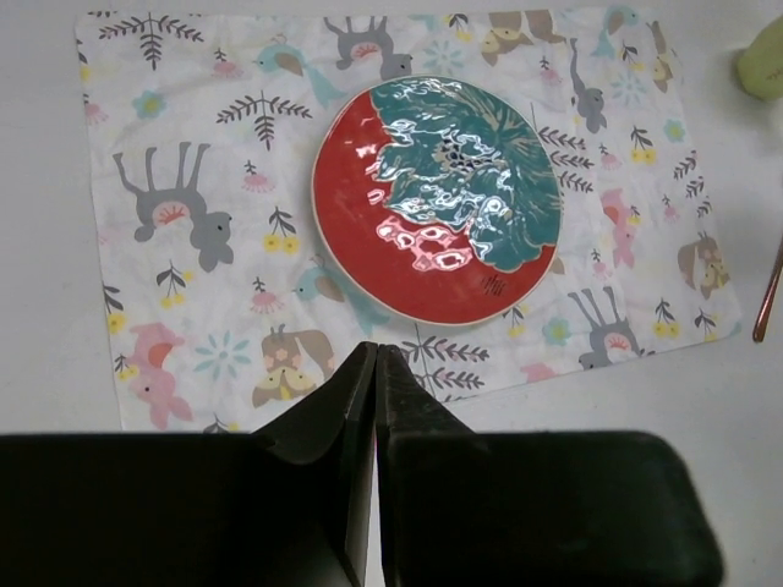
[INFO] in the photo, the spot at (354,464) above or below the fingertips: below
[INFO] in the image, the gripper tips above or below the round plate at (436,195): below
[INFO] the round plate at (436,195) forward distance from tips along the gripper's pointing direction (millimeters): 245
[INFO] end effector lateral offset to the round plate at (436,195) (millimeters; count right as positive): +42
